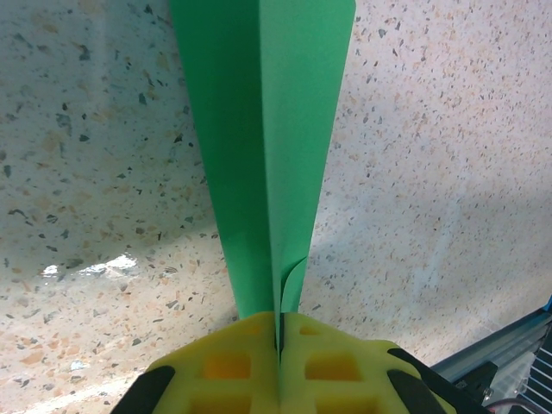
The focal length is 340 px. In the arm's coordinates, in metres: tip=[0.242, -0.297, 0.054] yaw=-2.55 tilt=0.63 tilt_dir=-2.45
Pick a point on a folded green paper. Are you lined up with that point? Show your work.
Folded green paper: at (268, 129)
Spot straight below the gripper: (211, 258)
Offset right in the picture ≈ 0.019 m
Offset up in the picture ≈ 0.048 m
Picture right, in the arm's axes = (cos(yaw), sin(yaw)) = (cos(-2.55), sin(-2.55)) = (-0.830, -0.558)
Picture up, in the arm's axes = (-sin(yaw), cos(yaw)) = (0.558, -0.830)
Move = offset right * picture right + offset up * picture up = 0.019 * (-0.830, -0.558) + 0.048 * (0.558, -0.830) = (0.011, -0.050) m
Goal = tip + move = (0.242, -0.297) + (0.011, -0.050) = (0.253, -0.347) m
Length of the move = sqrt(0.011^2 + (-0.050)^2) = 0.051 m
Lined up (within 0.02 m)? 0.051 >= 0.02, so no
